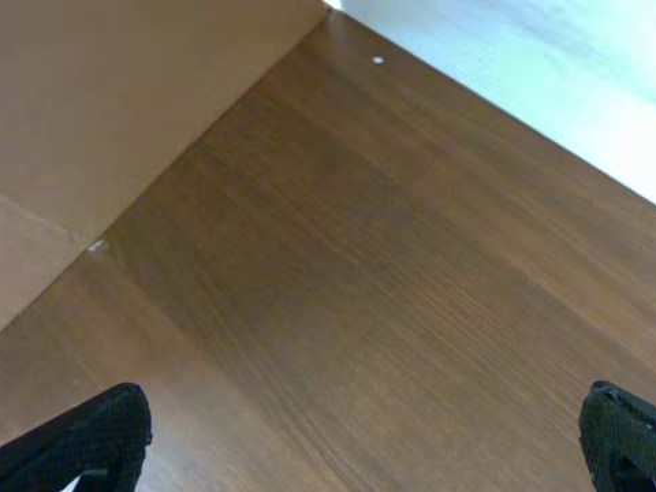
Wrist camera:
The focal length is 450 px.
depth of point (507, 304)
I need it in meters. The depth is 0.436m.
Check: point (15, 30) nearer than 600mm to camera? yes
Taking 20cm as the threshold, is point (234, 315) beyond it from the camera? yes
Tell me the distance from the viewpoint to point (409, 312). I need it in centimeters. 45.3cm from the camera.
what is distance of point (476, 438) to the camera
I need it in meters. 0.403m or so.
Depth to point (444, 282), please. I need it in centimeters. Around 45.5cm.
